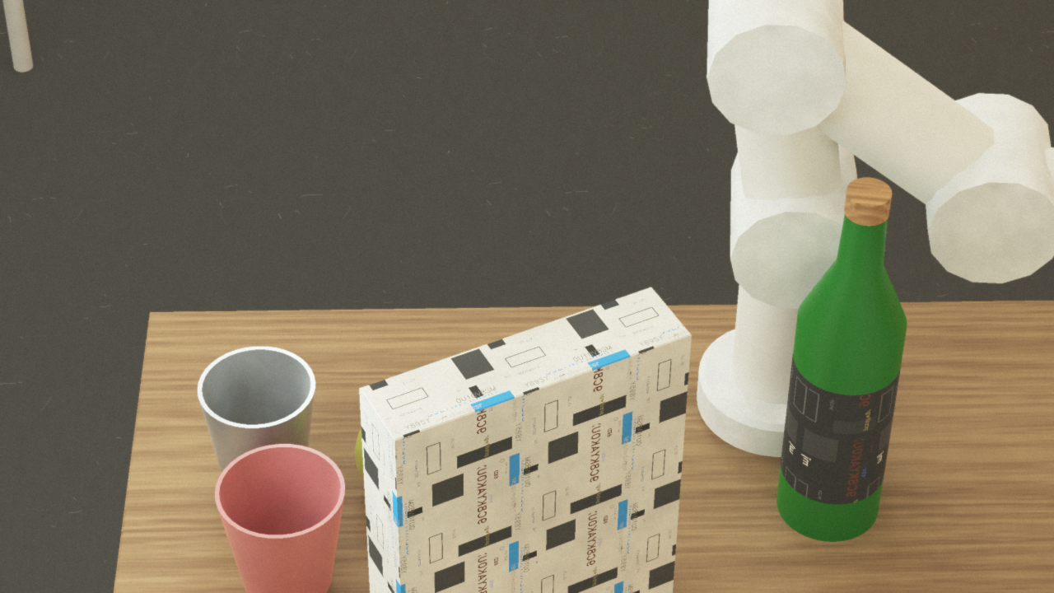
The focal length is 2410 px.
- Can you tell how much farther the camera is from pixel [45, 392] than from the cup @ [280, 506]? I need it in metres. Reply in plain English.
- About 1.30 metres.
- If I'm looking through this camera, how far away is the bottle @ [844, 380]? I need it in metres. Reply in plain English.
- Estimated at 1.66 metres.
- What's the camera's distance to pixel [280, 554]? I need it in metres. Reply in plain English.
- About 1.66 metres.
- What's the camera's distance to pixel [433, 568]? I need it in metres. Reply in plain English.
- Estimated at 1.55 metres.
- closer one? pixel [874, 37] / pixel [547, 312]
Reply in plain English.
- Pixel [547, 312] is in front.
- Please tell me the depth of pixel [757, 319] as seen from the camera. I need it in metres. Reply in plain English.
- 1.78 metres or so.
- Is pixel [672, 426] less than 3.9 metres away from where the picture was taken?
- Yes.
